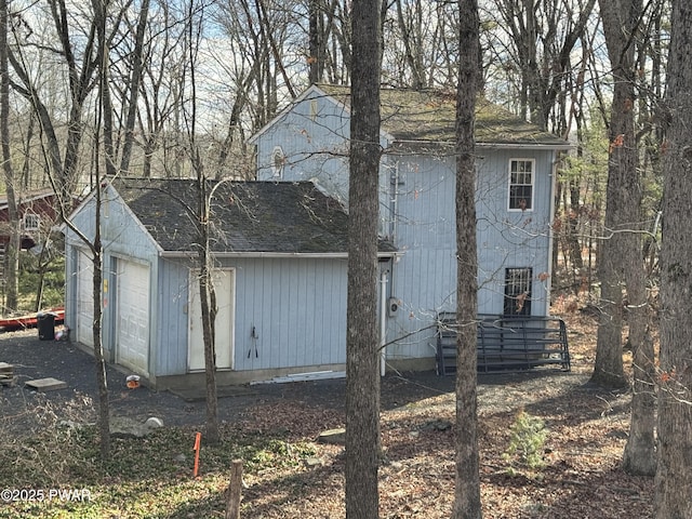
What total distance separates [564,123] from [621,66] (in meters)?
24.4

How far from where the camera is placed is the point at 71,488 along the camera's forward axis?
9.43 metres

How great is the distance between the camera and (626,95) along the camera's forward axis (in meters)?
12.7

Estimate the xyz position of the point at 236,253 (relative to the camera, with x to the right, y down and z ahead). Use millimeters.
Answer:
(-2239, -121, 15391)

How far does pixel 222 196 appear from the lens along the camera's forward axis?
15.8 metres

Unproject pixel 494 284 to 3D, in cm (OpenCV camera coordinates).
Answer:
(362, 62, 1838)

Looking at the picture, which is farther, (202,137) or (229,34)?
(229,34)

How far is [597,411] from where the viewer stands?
1466cm

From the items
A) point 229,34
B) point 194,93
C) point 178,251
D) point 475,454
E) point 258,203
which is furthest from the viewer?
point 229,34

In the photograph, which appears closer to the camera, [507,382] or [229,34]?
[507,382]

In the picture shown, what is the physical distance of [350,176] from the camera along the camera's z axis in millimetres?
8406

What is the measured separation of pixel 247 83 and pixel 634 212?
19822 mm

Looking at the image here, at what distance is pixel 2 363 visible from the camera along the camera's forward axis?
1564 cm

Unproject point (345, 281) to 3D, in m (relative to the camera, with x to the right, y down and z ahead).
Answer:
(-0.01, 0.50, 16.94)

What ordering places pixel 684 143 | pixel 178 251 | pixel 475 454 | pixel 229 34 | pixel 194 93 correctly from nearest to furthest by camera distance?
pixel 684 143, pixel 475 454, pixel 194 93, pixel 178 251, pixel 229 34

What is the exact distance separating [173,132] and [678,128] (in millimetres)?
8876

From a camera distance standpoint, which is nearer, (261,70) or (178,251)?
(178,251)

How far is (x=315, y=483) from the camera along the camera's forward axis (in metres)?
10.3

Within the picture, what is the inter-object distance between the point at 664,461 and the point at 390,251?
1011 cm

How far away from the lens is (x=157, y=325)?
15.1 m

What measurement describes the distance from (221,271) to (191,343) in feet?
5.19

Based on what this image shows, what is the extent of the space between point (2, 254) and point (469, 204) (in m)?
29.7

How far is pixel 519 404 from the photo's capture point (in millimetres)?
15023
